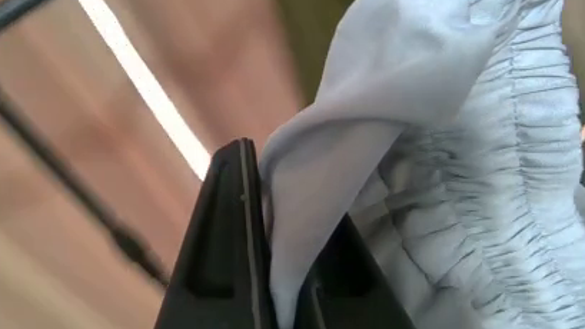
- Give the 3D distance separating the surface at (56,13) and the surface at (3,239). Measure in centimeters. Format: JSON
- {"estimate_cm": 40.6}
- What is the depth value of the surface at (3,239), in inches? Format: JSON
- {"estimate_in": 28.6}
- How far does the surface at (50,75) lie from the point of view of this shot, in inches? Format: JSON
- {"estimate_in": 24.1}
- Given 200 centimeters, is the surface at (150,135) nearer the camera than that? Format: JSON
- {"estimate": true}
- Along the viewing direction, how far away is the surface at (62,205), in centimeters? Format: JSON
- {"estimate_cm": 73.6}
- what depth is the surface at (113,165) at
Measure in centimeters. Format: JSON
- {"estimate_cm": 72.7}
